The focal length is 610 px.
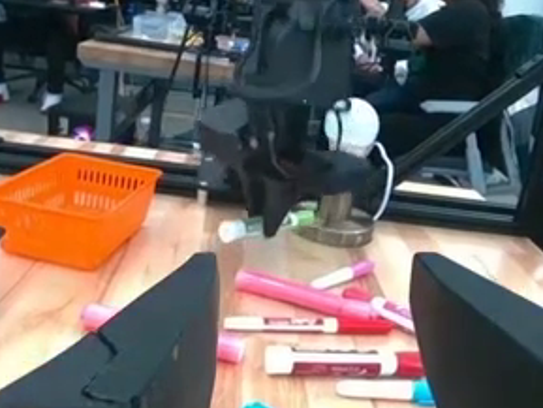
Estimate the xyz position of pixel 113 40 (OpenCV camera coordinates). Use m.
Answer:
(-0.537, -0.556, 2.039)

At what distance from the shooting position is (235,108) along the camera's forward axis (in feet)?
1.66

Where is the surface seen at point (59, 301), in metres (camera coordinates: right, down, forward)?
(-0.166, 0.076, 0.475)

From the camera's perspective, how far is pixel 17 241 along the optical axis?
525 mm

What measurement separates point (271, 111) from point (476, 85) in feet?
6.27

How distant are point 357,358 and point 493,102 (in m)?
0.41

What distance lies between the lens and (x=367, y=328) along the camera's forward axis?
1.625 ft

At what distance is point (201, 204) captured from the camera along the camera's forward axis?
2.376 ft

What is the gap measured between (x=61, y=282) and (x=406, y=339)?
0.29m

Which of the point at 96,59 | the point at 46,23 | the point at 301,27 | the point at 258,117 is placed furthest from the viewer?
the point at 46,23

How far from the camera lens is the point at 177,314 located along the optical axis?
8.0 centimetres

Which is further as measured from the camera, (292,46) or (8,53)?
(8,53)

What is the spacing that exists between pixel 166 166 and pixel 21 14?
364.3cm

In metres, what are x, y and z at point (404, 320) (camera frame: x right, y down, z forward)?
(0.111, 0.096, 0.512)

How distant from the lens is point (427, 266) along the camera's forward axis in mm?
101

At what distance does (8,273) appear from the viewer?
504mm

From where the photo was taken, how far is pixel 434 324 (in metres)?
0.10

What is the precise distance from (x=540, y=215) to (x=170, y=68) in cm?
149.3

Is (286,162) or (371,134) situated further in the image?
(371,134)

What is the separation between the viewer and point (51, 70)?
12.395 ft

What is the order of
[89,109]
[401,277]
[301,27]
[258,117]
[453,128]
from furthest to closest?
[89,109]
[453,128]
[401,277]
[258,117]
[301,27]

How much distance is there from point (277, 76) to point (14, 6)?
3.87 m

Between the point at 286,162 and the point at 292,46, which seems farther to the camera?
the point at 286,162
